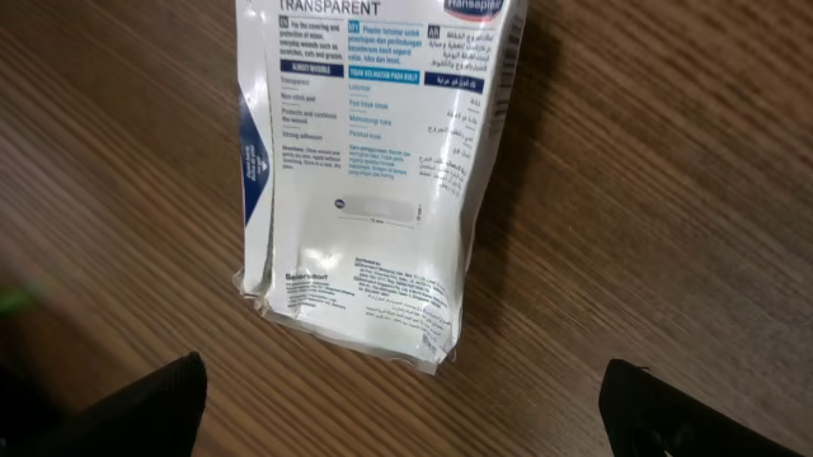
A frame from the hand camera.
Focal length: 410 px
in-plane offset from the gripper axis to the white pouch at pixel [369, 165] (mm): left 10, up 38
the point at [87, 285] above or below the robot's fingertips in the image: above
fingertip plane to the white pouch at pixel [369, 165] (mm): 44
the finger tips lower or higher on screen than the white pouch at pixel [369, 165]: lower
